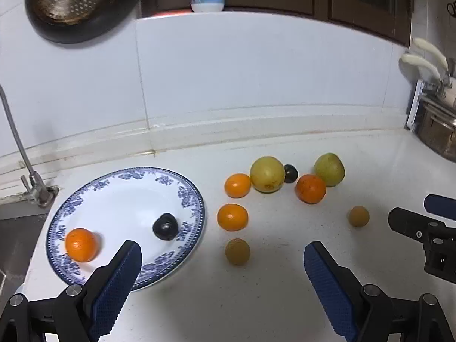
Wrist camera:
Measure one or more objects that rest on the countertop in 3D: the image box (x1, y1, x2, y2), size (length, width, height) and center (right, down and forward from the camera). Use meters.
yellow-green round fruit: [225, 238, 250, 266], [0.024, 0.021, 0.021], [0.011, 0.085, 0.223] m

